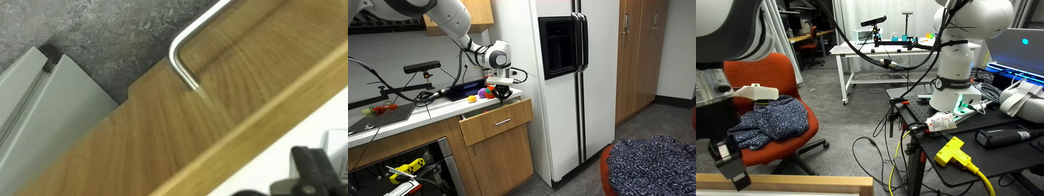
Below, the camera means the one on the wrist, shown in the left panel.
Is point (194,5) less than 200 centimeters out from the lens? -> Yes
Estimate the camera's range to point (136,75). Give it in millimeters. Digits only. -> 1045
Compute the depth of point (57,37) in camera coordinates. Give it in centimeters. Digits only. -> 100.9
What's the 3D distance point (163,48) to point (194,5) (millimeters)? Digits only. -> 132
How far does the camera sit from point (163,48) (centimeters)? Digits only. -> 102.4
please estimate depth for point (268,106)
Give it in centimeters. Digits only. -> 16.9
